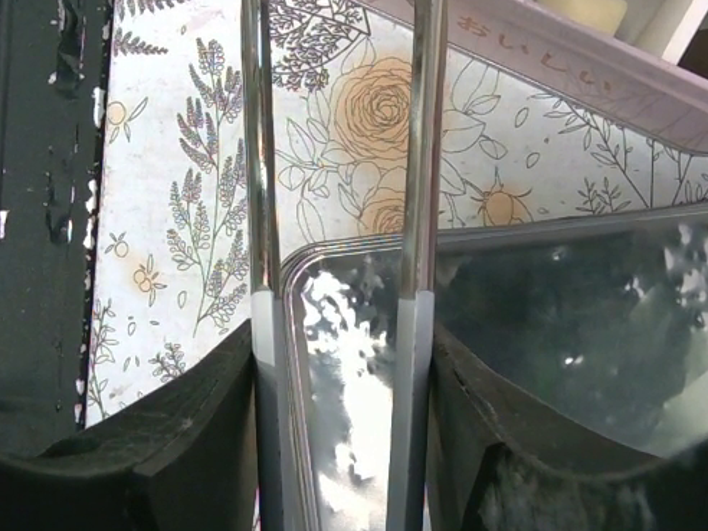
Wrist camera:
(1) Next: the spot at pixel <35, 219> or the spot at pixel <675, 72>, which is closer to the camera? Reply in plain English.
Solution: Looks like the spot at pixel <675, 72>.
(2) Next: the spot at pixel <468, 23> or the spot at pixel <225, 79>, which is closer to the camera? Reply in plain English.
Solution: Looks like the spot at pixel <468, 23>.
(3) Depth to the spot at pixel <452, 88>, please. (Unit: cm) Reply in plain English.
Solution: Roughly 22.1 centimeters from the viewpoint.
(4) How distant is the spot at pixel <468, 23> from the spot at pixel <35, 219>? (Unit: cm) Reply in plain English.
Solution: It comes to 17.5 centimeters.
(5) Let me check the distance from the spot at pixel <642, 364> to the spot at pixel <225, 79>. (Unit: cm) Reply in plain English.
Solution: approx 18.0 centimeters
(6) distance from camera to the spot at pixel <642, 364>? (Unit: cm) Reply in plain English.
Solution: It's about 21.5 centimeters away.
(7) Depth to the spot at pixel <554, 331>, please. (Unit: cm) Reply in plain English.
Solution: 21.8 centimeters or so.
